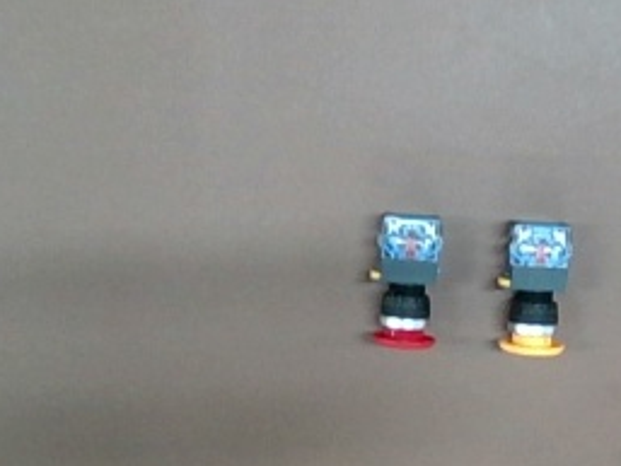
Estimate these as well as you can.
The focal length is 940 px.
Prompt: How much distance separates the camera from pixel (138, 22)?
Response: approximately 556 mm

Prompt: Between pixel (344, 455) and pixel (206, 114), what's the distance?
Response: approximately 220 mm

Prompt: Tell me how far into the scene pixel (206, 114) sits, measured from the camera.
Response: approximately 559 mm

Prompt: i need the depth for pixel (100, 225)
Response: approximately 574 mm

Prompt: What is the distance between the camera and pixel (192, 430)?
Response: approximately 584 mm

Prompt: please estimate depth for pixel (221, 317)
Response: approximately 573 mm

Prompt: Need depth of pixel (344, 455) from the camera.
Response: approximately 576 mm

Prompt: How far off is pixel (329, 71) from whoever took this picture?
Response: approximately 548 mm

